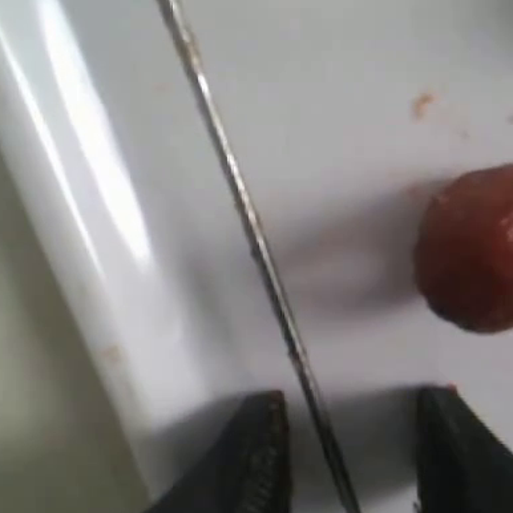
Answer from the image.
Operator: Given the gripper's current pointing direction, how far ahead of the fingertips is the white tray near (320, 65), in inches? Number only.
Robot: 0.2
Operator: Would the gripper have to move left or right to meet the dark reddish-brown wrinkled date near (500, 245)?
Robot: right
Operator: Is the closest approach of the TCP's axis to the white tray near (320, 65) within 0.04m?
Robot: nope
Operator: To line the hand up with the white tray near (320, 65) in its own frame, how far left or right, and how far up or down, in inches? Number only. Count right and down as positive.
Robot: -0.2, -2.6
